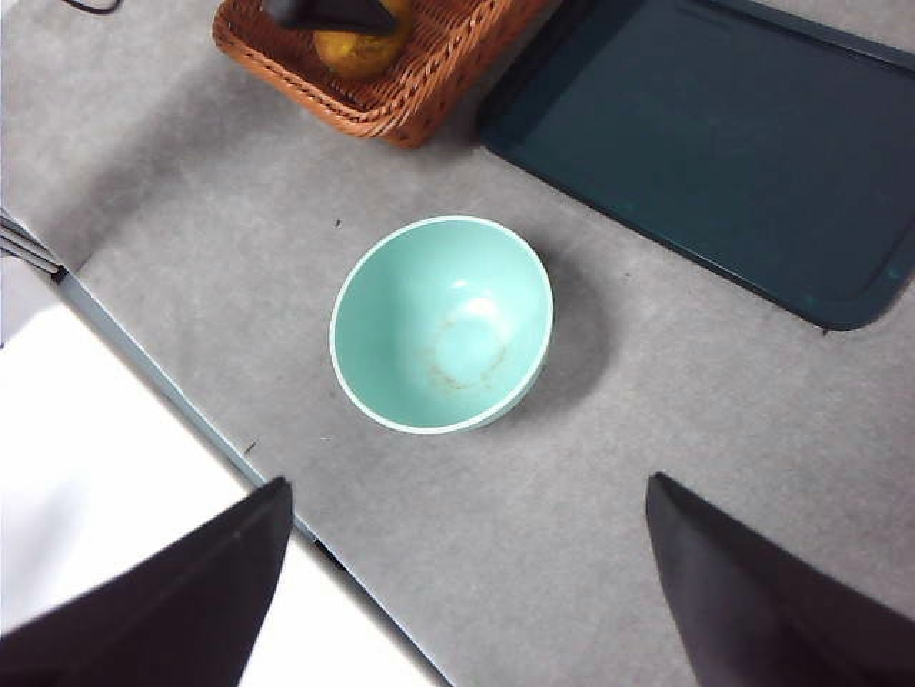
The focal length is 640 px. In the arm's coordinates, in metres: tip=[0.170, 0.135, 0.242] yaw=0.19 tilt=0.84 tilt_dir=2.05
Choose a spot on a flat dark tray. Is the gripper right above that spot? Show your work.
Flat dark tray: at (714, 142)
Where the gripper would land: (608, 583)
Offset right in the image: about 0.082 m
Offset up in the image: about 0.241 m
Image right, in the arm's axes = (cos(yaw), sin(yaw)) = (cos(0.19), sin(0.19)) = (0.982, 0.189)
Image up, in the arm's axes = (-sin(yaw), cos(yaw)) = (-0.189, 0.982)
Move = offset right * image right + offset up * image up = 0.082 * (0.982, 0.189) + 0.241 * (-0.189, 0.982) = (0.035, 0.252) m
New position = tip + move = (0.170, 0.135) + (0.035, 0.252) = (0.205, 0.387) m
Distance to move = sqrt(0.035^2 + 0.252^2) = 0.254 m
Lined up (within 0.02 m)? 0.254 >= 0.02, so no
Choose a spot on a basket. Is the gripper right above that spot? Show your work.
Basket: at (413, 85)
Where the gripper would land: (608, 583)
Offset right in the image: about -0.081 m
Offset up in the image: about 0.270 m
Image right, in the arm's axes = (cos(yaw), sin(yaw)) = (cos(0.19), sin(0.19)) = (0.982, 0.189)
Image up, in the arm's axes = (-sin(yaw), cos(yaw)) = (-0.189, 0.982)
Move = offset right * image right + offset up * image up = -0.081 * (0.982, 0.189) + 0.270 * (-0.189, 0.982) = (-0.131, 0.250) m
New position = tip + move = (0.170, 0.135) + (-0.131, 0.250) = (0.039, 0.385) m
Distance to move = sqrt((-0.131)^2 + 0.250^2) = 0.282 m
Lined up (within 0.02 m)? 0.282 >= 0.02, so no
